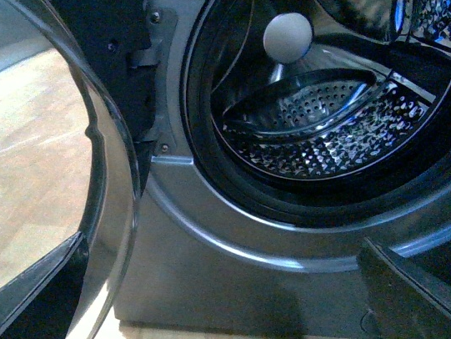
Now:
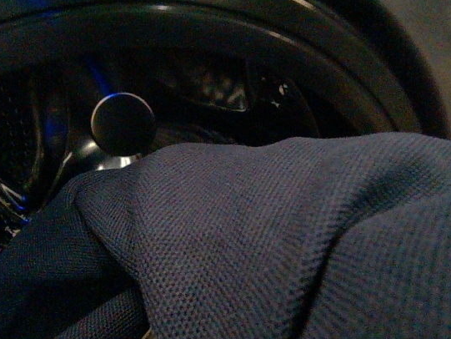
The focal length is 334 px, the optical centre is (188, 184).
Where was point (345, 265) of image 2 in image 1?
out of view
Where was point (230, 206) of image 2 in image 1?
out of view
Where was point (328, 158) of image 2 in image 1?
out of view
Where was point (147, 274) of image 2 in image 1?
out of view
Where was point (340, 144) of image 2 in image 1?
out of view
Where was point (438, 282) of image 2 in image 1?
out of view
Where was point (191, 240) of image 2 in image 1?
out of view
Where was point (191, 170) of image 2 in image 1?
out of view
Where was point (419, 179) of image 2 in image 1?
out of view
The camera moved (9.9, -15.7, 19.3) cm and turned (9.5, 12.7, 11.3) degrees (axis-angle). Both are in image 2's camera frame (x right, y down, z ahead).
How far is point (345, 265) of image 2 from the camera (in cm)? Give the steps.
Same point in image 1: out of view, so can't triangulate
Depth by eye ≈ 6.0 cm
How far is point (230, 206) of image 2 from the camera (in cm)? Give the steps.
Same point in image 1: out of view, so can't triangulate
Depth by eye ≈ 6.4 cm
